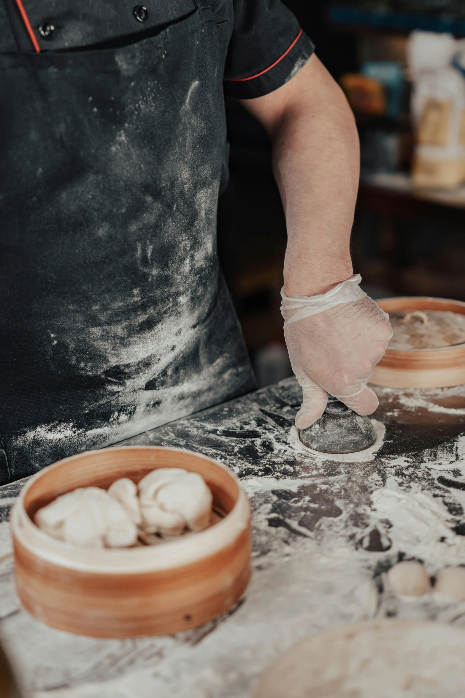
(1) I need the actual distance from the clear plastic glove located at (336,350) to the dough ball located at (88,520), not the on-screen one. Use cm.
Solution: 37.7 centimetres
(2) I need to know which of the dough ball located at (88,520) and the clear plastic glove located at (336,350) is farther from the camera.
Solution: the clear plastic glove
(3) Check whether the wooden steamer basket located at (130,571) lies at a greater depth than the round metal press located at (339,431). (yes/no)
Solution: no
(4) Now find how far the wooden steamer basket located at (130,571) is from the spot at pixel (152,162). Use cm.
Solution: 49.7 centimetres
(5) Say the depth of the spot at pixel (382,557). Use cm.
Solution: 93.4 centimetres
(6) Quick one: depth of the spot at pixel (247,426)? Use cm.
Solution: 119.5 centimetres
